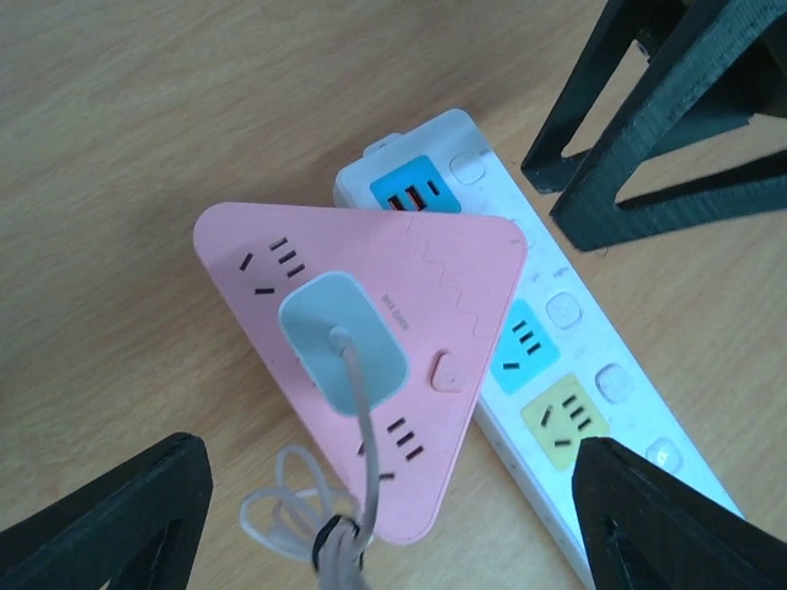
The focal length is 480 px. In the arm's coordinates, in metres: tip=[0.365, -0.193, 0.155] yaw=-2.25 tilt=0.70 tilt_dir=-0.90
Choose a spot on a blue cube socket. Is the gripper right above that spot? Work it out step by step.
Blue cube socket: at (413, 187)
Where the gripper would land: (351, 433)
Offset right in the image ≈ 0.028 m
Offset up in the image ≈ 0.111 m
Image right, in the arm's axes = (cos(yaw), sin(yaw)) = (cos(-2.25), sin(-2.25)) = (-0.628, -0.778)
Image up, in the arm's axes = (-sin(yaw), cos(yaw)) = (0.778, -0.628)
Move = offset right * image right + offset up * image up = 0.028 * (-0.628, -0.778) + 0.111 * (0.778, -0.628) = (0.069, -0.091) m
Target = tip + move = (0.365, -0.193) + (0.069, -0.091) = (0.434, -0.284) m
Distance to move = sqrt(0.069^2 + (-0.091)^2) = 0.114 m
Lined up (within 0.02 m)? 0.114 >= 0.02, so no
